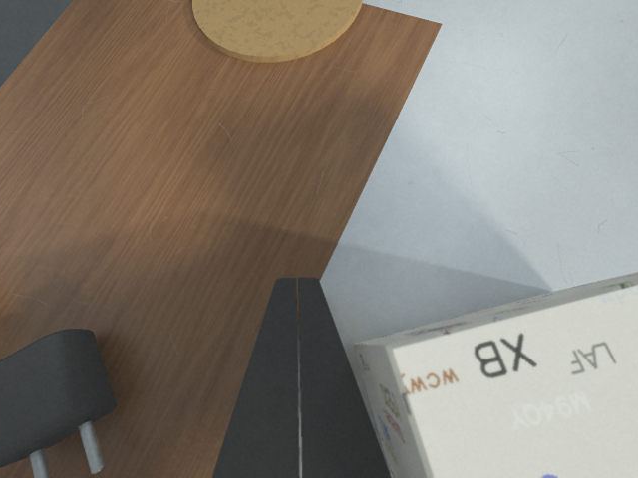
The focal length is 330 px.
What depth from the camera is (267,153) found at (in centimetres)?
15.8

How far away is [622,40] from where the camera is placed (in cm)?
17.0

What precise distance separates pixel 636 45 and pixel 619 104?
3.6 centimetres

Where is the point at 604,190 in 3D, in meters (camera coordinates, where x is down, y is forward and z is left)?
(-0.020, 0.148, -0.118)

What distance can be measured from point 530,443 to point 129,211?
16.3 centimetres

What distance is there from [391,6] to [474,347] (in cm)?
19.3

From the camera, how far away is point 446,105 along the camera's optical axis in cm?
16.3

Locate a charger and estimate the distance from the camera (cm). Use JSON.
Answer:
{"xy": [46, 399], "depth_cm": 10.6}

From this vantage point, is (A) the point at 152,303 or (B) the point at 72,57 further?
(B) the point at 72,57

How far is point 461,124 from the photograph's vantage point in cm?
15.9

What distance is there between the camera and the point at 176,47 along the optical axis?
7.10 inches

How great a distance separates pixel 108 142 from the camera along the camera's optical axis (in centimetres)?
16.3

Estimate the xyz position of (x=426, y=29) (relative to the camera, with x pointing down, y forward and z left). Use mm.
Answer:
(-108, 176, -54)

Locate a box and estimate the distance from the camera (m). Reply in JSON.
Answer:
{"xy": [558, 383], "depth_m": 0.050}

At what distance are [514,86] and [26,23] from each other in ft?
6.143

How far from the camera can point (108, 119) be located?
0.168 metres

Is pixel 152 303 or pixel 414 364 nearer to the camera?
pixel 414 364

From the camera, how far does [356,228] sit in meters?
0.146
